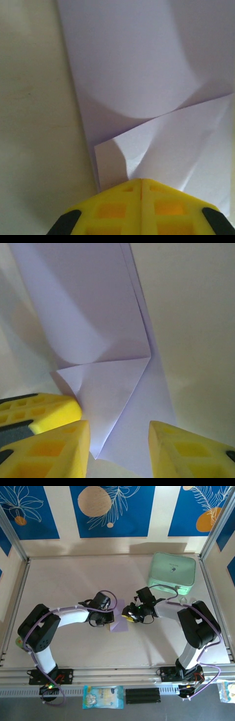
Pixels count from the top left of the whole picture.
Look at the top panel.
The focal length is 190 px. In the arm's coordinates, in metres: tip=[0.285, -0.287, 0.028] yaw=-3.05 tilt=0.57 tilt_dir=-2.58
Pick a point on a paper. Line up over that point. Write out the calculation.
Paper: pixel (148, 73)
Spot straight below the gripper: (131, 179)
Error right in the image ≈ 0.010 m
Error up in the image ≈ 0.055 m
Image right, in the arm's axes = (cos(yaw), sin(yaw)) = (cos(-3.05), sin(-3.05)) = (-0.996, -0.091)
Image up, in the arm's axes = (-sin(yaw), cos(yaw)) = (0.091, -0.996)
Move = error right × image right + error up × image up = 0.010 × (-0.996, -0.091) + 0.055 × (0.091, -0.996) = (-0.005, -0.056) m
New position = tip + move = (0.285, -0.287) + (-0.005, -0.056) = (0.280, -0.343) m
Distance to move = √((-0.005)² + (-0.056)²) = 0.056 m
Already lined up (within 0.02 m)? 0.056 ≥ 0.02, so no
